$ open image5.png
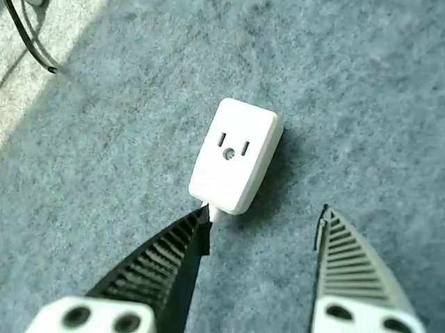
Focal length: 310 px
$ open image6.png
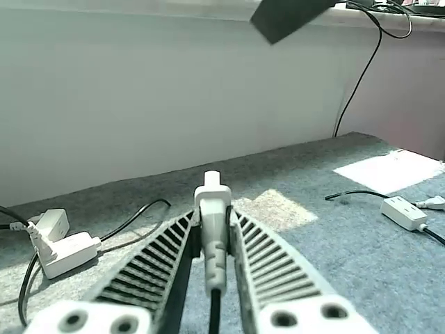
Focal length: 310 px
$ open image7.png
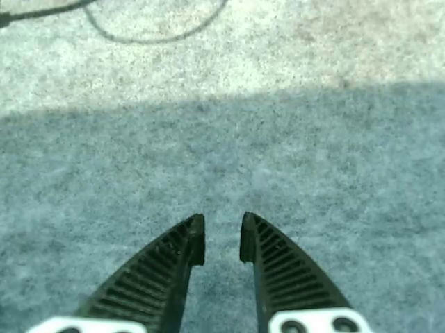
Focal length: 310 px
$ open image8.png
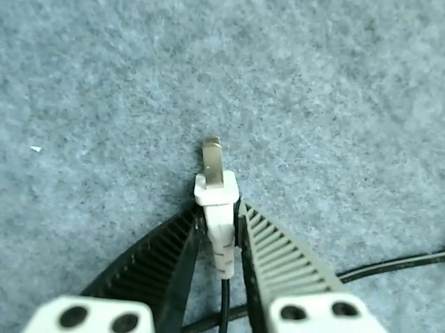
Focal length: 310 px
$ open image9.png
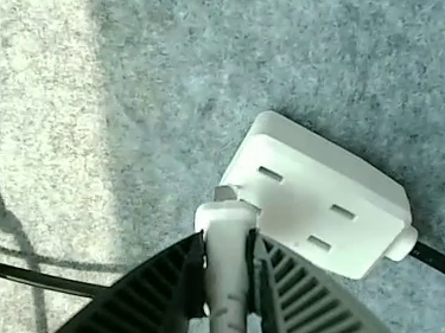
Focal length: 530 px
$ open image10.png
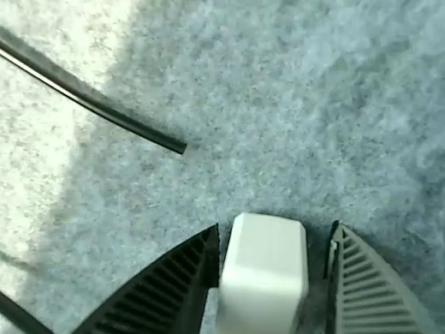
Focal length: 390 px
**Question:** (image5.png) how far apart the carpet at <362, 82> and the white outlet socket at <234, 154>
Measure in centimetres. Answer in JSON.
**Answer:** {"estimate_cm": 6.6}

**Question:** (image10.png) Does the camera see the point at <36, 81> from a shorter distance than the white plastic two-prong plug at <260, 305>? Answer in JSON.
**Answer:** {"estimate": false}

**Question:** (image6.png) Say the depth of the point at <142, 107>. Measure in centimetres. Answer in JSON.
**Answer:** {"estimate_cm": 46.0}

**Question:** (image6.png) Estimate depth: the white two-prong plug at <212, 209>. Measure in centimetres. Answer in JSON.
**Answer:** {"estimate_cm": 13.0}

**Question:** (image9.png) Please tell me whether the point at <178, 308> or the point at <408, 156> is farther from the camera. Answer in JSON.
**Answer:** {"estimate": "point at <408, 156>"}

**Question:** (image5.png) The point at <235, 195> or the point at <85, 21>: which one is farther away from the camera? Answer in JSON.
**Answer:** {"estimate": "point at <85, 21>"}

